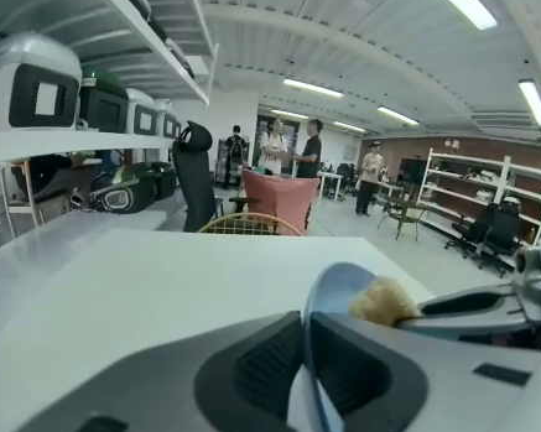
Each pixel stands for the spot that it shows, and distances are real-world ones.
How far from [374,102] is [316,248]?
16.700 feet

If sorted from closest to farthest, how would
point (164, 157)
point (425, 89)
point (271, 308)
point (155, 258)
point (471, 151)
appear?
point (271, 308)
point (155, 258)
point (164, 157)
point (425, 89)
point (471, 151)

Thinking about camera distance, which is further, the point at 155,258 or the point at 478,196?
the point at 478,196

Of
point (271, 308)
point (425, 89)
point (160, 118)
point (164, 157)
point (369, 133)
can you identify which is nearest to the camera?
point (271, 308)

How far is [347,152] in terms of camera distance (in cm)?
538.3

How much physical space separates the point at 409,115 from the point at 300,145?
3.27 metres

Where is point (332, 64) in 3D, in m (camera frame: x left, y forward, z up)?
(-1.014, 2.764, 2.804)

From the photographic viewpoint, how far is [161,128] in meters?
1.04

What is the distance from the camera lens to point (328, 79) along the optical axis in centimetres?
338.3

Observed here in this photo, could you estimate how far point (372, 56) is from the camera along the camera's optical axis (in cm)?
195.3

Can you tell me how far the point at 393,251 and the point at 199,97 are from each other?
2991 mm

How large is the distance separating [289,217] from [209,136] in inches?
35.80

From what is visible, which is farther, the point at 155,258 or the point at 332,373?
the point at 155,258

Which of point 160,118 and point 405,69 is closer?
point 160,118

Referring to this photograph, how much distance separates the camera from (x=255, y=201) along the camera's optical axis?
5.097ft

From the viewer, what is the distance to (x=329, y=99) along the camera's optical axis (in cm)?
447.8

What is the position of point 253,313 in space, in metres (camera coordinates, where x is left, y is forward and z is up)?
(0.031, 0.279, -0.155)

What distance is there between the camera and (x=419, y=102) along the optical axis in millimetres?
2941

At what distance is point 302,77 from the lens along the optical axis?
354.6cm

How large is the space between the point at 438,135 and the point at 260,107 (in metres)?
5.17

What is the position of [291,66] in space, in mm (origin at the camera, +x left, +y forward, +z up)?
(-303, 3157, 2996)

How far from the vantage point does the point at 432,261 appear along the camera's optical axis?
2.10 metres

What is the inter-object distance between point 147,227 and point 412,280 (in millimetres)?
1106
